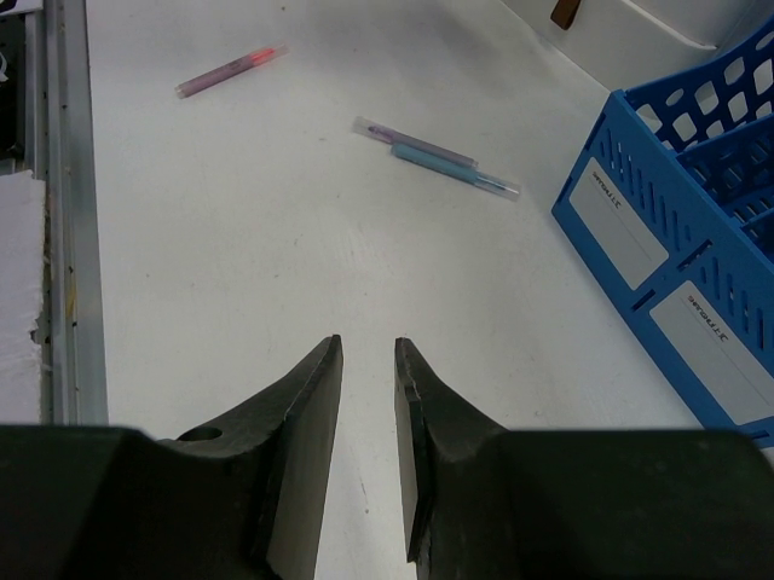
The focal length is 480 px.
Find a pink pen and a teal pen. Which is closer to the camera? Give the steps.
Pink pen: at (267, 53), depth ≈ 48.2 cm
Teal pen: at (496, 186), depth ≈ 40.7 cm
Depths: 40.7 < 48.2
Closer to the camera: teal pen
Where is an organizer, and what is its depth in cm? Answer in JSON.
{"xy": [665, 206], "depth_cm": 28.0}
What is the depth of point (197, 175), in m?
0.416
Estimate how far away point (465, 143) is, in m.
0.434
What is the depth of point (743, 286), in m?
0.251
